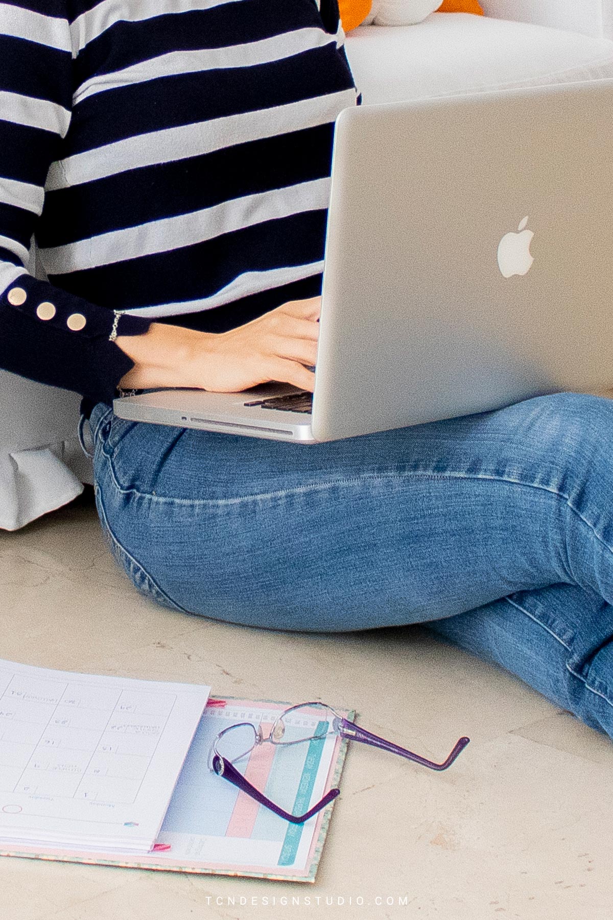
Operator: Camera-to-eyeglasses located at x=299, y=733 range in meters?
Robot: approx. 1.2 meters
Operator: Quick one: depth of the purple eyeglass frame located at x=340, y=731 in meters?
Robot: approx. 1.2 meters
